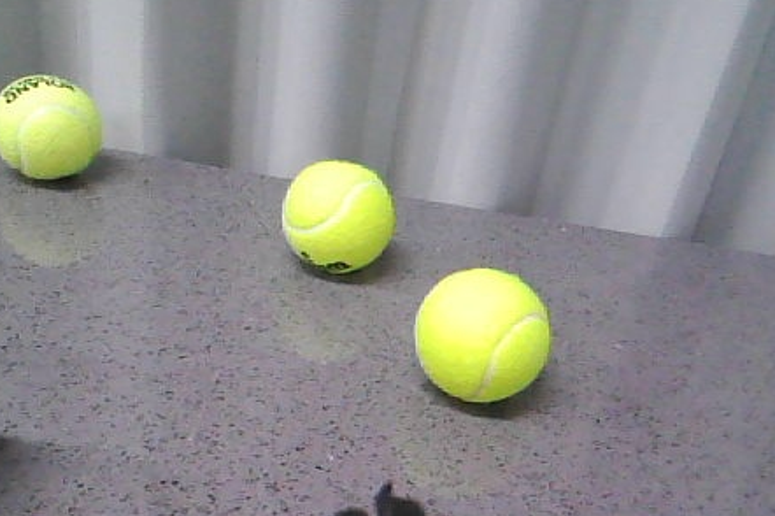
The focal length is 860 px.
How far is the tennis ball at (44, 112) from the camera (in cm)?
54.0
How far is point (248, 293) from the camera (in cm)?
49.6
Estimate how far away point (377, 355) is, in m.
0.460
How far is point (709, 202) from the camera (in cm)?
66.8
